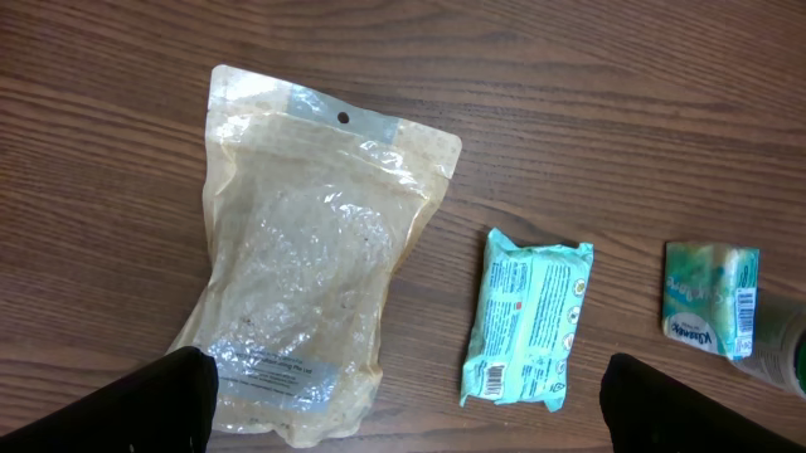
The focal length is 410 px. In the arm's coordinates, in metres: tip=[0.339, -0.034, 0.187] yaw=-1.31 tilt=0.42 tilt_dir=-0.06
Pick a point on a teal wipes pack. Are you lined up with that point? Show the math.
Teal wipes pack: pixel (535, 276)
Where the gripper would land: (365, 267)
Offset right in the picture ≈ 0.114 m
Offset up in the picture ≈ -0.008 m
Picture right, in the arm's axes = (cos(yaw), sin(yaw)) = (cos(-1.31), sin(-1.31)) = (0.258, -0.966)
Picture up, in the arm's axes = (-sin(yaw), cos(yaw)) = (0.966, 0.258)
Move = offset right × picture right + offset up × picture up = 0.114 × (0.258, -0.966) + (-0.008) × (0.966, 0.258) = (0.022, -0.112) m
Goal = tip + move = (0.339, -0.034) + (0.022, -0.112) = (0.361, -0.146) m
Distance to move = √(0.022² + (-0.112)²) = 0.114 m
Lined up (within 0.02 m)? 0.114 ≥ 0.02, so no
